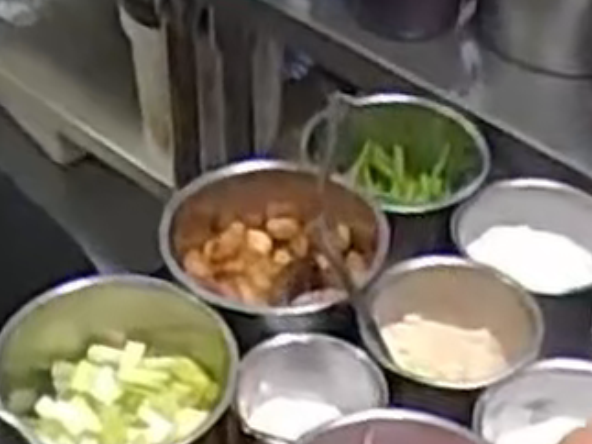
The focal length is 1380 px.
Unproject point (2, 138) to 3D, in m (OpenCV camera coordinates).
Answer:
(-0.439, -0.124, 2.042)

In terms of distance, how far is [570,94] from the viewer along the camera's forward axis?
3.698ft

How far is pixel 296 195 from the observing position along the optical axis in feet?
3.381

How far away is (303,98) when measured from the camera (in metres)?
1.547

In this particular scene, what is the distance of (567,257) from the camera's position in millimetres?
1056

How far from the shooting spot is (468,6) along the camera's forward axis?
3.825 feet

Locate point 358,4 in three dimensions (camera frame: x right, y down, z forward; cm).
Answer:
(5.3, -18.6, 118.8)

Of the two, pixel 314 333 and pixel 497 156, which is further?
pixel 497 156

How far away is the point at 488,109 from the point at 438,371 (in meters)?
0.240

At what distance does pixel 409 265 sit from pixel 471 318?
0.201 feet

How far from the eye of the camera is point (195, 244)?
1.042 m

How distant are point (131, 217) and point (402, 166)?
100.8 cm

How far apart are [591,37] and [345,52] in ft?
0.656

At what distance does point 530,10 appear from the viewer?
113.3 centimetres

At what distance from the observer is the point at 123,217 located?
2.084 metres

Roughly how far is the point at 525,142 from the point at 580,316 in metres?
0.170

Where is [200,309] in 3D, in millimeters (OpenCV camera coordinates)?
(-65, 59, 947)

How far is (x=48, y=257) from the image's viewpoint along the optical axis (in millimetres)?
1197

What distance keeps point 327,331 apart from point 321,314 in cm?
1.4
